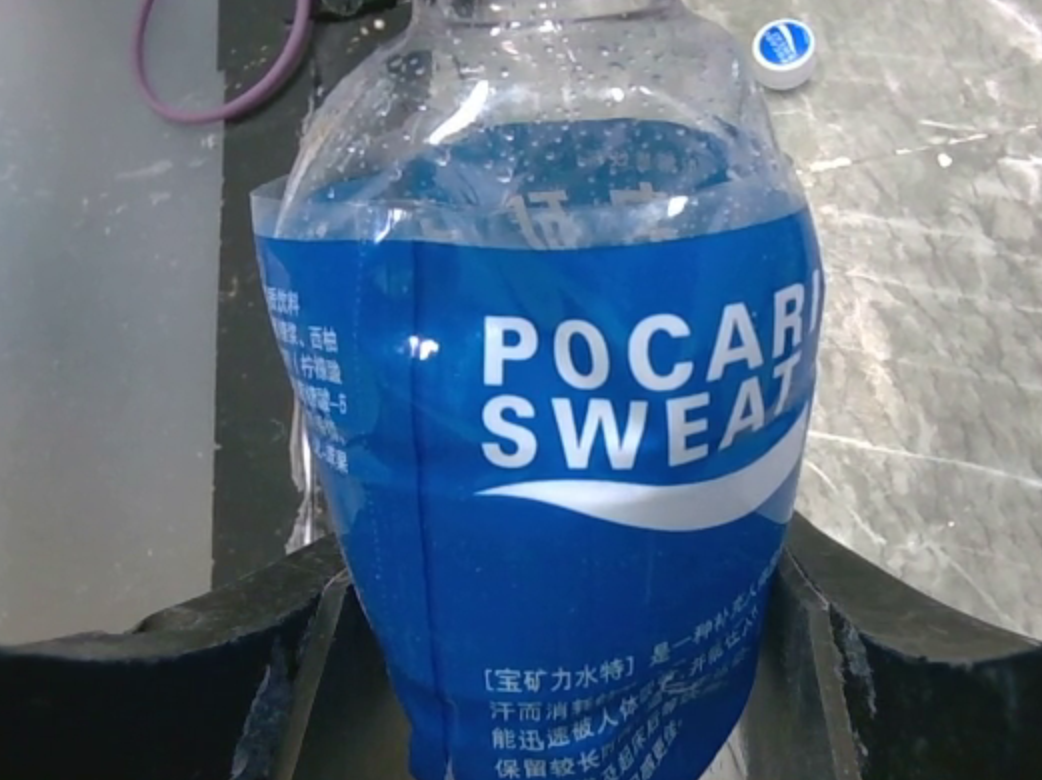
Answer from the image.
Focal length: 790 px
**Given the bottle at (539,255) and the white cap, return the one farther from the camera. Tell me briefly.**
My answer is the white cap.

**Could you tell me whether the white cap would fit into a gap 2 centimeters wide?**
No

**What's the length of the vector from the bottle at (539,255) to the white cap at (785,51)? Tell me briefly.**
The distance is about 36 centimeters.

